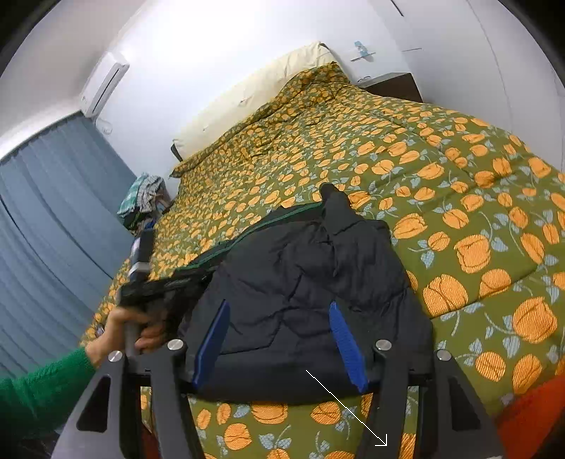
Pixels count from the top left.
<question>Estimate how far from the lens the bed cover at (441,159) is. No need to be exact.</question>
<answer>0.3 meters.</answer>
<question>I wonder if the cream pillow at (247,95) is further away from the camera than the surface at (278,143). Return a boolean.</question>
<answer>true</answer>
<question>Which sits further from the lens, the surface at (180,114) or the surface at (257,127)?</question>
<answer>My answer is the surface at (180,114).</answer>
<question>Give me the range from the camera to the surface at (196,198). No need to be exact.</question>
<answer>Depth: 1.3 meters.</answer>
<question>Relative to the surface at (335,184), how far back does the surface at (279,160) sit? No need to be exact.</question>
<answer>The surface at (279,160) is 0.4 meters farther back.</answer>
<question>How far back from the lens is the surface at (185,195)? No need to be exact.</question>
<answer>It's about 1.6 meters away.</answer>
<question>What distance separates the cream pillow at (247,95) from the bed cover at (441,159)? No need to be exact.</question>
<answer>About 1.6 meters, straight-line.</answer>
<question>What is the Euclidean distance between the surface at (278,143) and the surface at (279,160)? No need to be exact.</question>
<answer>It comes to 0.3 meters.</answer>
